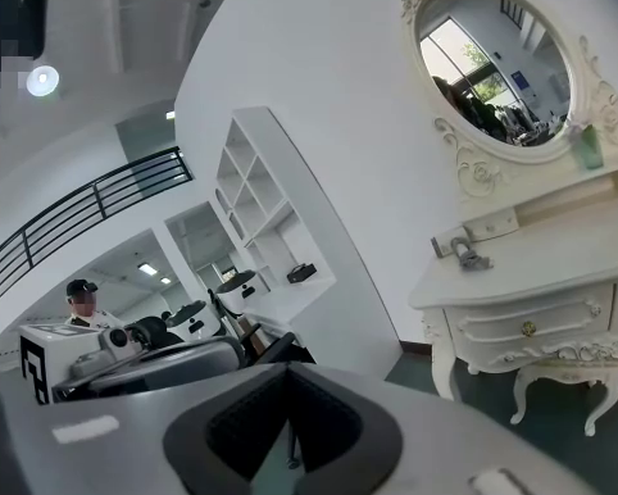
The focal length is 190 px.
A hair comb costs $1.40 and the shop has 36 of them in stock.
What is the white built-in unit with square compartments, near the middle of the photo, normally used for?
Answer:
storing or displaying things
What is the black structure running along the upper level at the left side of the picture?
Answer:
a railing
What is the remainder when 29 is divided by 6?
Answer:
5
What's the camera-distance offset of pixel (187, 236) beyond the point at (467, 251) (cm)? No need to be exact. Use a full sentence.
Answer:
From the camera, pixel (187, 236) is more distant than the point at (467, 251) by 316 cm.
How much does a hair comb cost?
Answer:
$1.40
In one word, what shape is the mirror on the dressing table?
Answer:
oval
